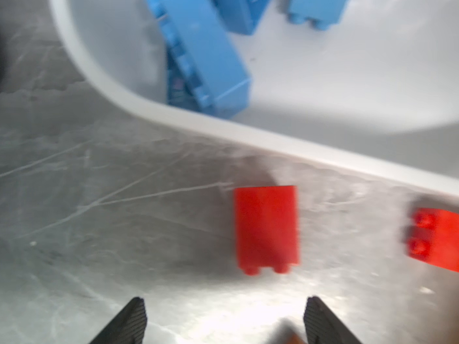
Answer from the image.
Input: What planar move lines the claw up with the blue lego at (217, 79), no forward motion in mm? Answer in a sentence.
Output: Shift it 4mm left and 83mm up.
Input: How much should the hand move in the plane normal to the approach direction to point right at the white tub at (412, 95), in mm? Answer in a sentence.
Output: Go 123mm right and 72mm up.
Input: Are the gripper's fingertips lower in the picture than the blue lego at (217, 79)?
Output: Yes.
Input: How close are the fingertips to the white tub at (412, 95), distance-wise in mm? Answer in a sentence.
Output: It's 169mm.
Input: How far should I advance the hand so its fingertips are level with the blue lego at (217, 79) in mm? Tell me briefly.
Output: Looks like 44mm.
